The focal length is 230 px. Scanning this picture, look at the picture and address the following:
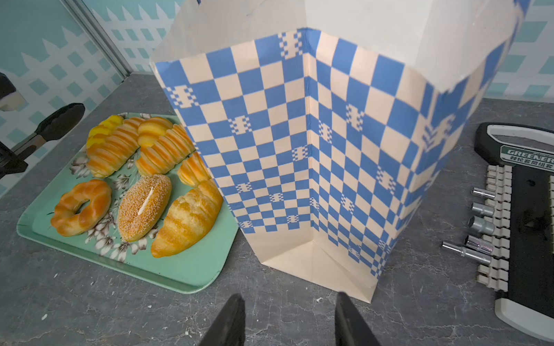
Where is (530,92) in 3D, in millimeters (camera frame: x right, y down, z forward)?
(470, -139, 405)

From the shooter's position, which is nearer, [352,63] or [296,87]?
[352,63]

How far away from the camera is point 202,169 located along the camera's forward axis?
414 mm

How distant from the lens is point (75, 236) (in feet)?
1.43

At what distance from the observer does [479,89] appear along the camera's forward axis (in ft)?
0.25

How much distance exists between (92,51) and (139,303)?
0.75 metres

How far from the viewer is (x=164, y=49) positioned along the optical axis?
11.3 centimetres

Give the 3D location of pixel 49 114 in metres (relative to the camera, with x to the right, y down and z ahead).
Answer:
(-0.620, -0.150, 0.673)

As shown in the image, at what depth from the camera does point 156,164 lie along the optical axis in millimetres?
449

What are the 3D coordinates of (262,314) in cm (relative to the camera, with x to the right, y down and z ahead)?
(-1.8, 17.0, 29.6)

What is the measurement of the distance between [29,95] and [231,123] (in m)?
0.80

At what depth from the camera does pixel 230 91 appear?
0.404ft

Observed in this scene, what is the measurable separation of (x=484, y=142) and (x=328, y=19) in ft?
1.24

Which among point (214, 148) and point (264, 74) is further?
point (214, 148)

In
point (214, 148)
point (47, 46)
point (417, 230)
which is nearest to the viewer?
point (214, 148)

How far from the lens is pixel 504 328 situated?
0.760 ft

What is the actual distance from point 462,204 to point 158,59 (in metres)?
0.39

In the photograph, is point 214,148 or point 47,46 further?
point 47,46

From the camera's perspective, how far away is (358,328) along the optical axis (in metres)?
0.07

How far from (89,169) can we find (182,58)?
500 millimetres

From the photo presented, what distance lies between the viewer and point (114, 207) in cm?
45.4

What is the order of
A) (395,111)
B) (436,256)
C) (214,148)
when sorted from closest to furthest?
(395,111) → (214,148) → (436,256)

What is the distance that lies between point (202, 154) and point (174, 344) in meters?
0.28
